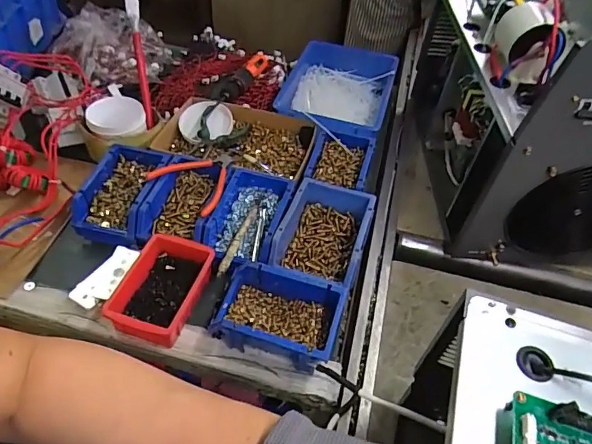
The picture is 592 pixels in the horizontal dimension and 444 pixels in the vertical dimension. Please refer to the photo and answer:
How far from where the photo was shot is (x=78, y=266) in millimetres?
662

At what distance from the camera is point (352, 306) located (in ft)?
2.17

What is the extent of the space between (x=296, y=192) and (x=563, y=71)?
1.227ft

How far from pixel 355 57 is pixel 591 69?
0.58 meters

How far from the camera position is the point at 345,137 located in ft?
2.64

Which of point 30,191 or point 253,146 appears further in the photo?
point 253,146

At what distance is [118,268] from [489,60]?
64.8 centimetres

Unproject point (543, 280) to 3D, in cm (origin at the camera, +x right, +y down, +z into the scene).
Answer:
(42.2, 10.0, 75.5)

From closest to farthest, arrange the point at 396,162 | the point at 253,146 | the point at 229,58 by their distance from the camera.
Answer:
the point at 253,146 < the point at 396,162 < the point at 229,58

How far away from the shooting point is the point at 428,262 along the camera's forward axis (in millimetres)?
796

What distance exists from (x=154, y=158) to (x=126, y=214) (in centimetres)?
11.1

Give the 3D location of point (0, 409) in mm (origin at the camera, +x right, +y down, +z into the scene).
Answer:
(-189, 120, 283)

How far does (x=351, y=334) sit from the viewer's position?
64.2 cm

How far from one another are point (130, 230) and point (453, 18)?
0.75 metres

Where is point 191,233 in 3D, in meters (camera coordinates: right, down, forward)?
(-0.157, 0.017, 0.666)

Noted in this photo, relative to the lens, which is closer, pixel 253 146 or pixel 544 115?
pixel 544 115

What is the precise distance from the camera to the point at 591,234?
26.73 inches

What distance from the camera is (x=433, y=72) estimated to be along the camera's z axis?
3.262 feet

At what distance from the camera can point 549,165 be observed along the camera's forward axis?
582 millimetres

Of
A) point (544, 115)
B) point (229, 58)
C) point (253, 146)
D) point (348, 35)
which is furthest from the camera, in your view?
point (348, 35)

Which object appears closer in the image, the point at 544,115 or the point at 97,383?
the point at 97,383

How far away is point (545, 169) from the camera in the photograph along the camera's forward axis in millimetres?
586
